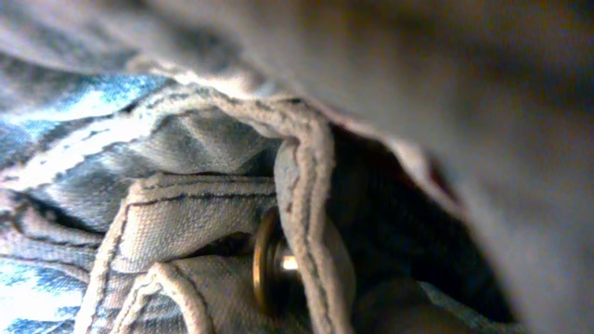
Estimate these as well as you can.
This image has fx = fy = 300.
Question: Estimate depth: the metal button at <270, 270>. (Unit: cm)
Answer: 7.3

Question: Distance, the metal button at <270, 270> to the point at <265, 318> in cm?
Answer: 1.3

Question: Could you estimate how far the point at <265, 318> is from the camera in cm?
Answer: 6.1

